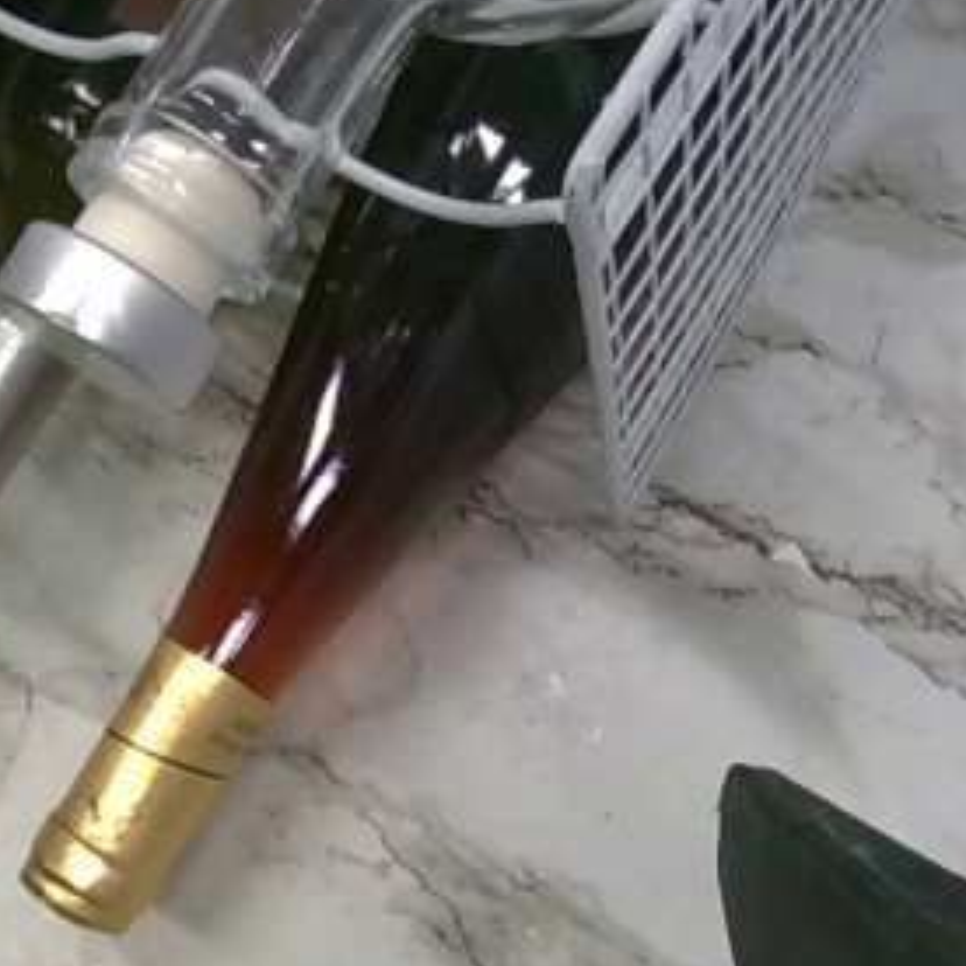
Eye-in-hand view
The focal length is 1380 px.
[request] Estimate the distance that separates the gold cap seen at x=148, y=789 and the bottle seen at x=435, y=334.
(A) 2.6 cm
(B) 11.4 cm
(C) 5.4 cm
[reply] B
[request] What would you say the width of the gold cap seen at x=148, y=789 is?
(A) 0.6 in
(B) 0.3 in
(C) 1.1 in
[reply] C
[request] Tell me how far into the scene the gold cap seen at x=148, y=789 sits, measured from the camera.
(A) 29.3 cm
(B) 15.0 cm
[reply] A
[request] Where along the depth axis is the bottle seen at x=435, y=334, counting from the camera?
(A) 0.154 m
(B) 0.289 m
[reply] B
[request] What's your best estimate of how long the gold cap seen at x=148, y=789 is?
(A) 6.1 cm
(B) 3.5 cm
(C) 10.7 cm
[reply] A
